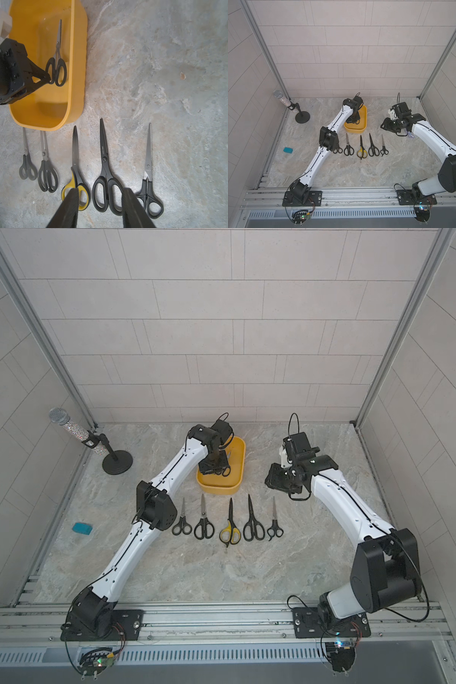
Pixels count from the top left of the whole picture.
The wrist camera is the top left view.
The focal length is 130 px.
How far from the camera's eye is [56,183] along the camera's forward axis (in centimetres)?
28.8

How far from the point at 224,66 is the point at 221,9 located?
0.072 meters

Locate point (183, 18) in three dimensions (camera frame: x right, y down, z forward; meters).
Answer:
(0.103, -0.133, 0.213)

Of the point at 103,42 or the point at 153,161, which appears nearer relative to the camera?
the point at 153,161

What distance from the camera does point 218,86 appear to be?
201 millimetres

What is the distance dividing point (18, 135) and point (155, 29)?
41.4 centimetres

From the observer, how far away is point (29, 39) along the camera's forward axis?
287 mm

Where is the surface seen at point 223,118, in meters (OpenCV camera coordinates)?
(0.152, 0.007, 0.200)

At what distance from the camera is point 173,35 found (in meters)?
0.217

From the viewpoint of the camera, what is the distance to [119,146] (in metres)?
0.247

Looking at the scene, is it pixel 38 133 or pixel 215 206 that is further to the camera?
pixel 38 133

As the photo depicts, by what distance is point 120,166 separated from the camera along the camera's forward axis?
0.810 ft

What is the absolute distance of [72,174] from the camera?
10.69 inches

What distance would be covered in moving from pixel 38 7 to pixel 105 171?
0.352 metres

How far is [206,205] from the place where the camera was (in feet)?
0.673

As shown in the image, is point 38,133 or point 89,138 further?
point 38,133

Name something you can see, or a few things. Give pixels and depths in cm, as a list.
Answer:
- mustard-yellow storage box (78,59): 22.5 cm

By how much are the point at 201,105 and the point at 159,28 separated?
132mm
